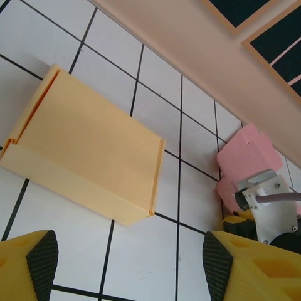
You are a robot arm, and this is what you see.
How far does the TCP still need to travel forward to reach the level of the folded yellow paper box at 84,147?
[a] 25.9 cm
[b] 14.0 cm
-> [b]
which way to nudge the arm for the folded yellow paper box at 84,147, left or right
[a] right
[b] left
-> [b]
